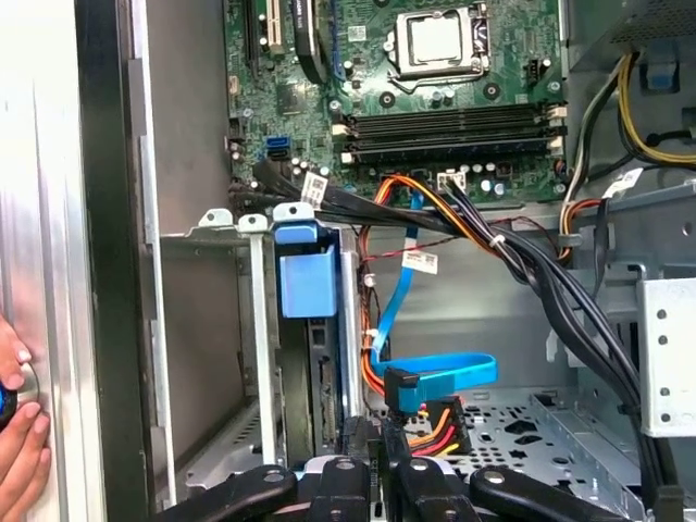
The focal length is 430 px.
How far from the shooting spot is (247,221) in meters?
0.183

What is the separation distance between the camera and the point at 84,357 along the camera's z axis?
1.195ft

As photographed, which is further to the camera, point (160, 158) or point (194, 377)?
point (194, 377)

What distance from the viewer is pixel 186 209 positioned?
253 millimetres

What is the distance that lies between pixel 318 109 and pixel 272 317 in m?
0.190

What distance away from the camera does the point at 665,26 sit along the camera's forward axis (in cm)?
25.4

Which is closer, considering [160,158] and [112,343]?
[112,343]

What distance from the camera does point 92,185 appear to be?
172 millimetres

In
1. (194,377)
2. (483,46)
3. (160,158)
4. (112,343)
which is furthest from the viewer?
(483,46)

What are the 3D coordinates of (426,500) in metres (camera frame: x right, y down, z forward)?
(0.018, 0.052, 0.094)

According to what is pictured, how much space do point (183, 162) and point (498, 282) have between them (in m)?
0.237

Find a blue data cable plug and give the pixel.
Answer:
(407, 394)

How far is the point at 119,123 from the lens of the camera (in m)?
0.170

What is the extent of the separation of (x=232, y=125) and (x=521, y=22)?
8.70 inches

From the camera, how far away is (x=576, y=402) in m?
0.308

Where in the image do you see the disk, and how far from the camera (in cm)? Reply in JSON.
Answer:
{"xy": [318, 380], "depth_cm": 18.7}

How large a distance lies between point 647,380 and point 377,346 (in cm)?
13.9

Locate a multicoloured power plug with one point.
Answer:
[438, 431]

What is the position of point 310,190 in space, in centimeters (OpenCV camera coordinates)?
(-2.1, -4.4, 25.2)

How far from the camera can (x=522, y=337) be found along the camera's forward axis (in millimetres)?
327
